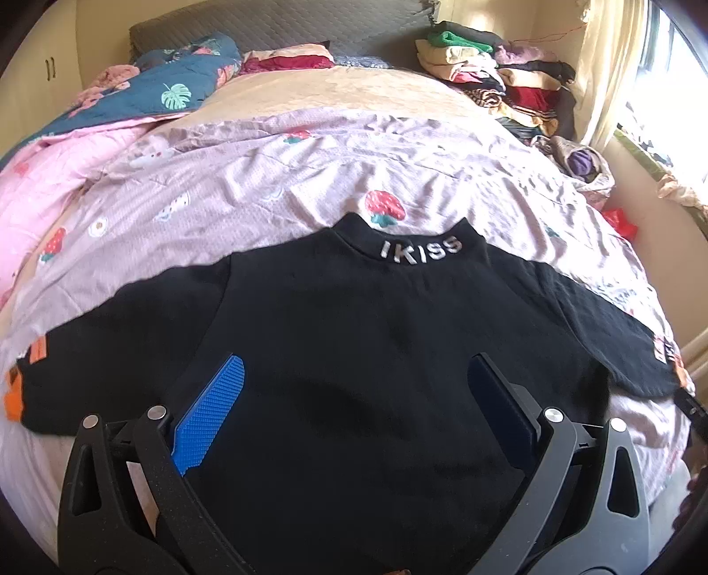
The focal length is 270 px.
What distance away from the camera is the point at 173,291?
20.7 cm

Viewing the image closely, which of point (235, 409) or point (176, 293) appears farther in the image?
point (176, 293)

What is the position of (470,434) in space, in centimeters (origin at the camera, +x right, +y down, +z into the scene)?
(8.9, 11.6, 17.0)

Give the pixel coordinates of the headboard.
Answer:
[283, 26]

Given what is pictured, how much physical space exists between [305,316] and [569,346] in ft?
0.87

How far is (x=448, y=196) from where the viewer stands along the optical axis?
36.7cm

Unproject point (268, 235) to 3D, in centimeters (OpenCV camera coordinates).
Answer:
(-9.3, -5.2, 28.6)

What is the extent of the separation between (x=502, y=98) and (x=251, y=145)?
1496 millimetres

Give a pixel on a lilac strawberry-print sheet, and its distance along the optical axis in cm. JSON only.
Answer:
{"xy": [265, 176], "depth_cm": 36.1}

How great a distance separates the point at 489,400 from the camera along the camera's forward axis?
3.44 inches

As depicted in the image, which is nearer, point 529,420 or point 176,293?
point 529,420

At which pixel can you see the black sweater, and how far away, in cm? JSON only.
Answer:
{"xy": [354, 354], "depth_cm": 20.1}

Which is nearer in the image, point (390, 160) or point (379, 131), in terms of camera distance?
point (390, 160)

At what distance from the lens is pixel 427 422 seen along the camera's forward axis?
17.5cm

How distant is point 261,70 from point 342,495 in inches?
64.73

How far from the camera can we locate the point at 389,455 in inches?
6.25

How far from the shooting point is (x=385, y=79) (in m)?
0.99

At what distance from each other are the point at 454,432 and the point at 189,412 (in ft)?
0.59

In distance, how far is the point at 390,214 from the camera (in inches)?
13.06

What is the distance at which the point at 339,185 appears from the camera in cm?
35.8
